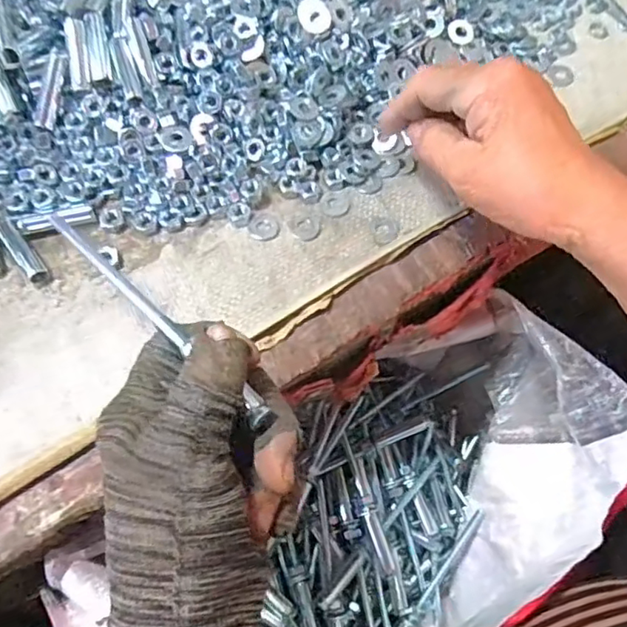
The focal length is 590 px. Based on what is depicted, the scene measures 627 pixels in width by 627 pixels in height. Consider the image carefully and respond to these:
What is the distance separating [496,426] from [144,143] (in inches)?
12.48

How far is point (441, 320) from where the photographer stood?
1.206 feet

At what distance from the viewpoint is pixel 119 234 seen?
1.160ft

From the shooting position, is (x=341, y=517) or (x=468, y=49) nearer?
(x=468, y=49)

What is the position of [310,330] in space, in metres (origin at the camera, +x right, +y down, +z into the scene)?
(-0.002, 0.010, 0.339)

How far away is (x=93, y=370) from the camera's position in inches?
12.54

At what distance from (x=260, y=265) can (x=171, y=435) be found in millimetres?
152

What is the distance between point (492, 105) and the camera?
0.286m

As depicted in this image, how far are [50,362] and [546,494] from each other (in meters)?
0.345

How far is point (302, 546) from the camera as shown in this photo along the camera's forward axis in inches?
18.35

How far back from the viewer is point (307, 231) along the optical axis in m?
0.359

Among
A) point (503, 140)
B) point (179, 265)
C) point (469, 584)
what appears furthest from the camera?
point (469, 584)

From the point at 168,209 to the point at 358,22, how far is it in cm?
17.5

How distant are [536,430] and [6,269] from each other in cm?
37.4

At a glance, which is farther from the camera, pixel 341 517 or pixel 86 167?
pixel 341 517

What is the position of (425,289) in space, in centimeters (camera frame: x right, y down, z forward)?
(6.7, -1.4, 35.3)

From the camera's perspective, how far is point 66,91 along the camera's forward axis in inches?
13.81

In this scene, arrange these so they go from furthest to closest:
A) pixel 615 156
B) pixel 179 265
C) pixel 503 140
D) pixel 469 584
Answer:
pixel 469 584 → pixel 615 156 → pixel 179 265 → pixel 503 140

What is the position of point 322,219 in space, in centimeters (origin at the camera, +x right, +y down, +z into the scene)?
(0.5, -5.8, 36.2)

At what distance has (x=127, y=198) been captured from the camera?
1.157ft

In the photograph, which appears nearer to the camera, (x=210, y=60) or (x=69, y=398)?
(x=69, y=398)

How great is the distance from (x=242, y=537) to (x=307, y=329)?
5.49 inches

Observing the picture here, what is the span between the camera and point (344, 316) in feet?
1.123
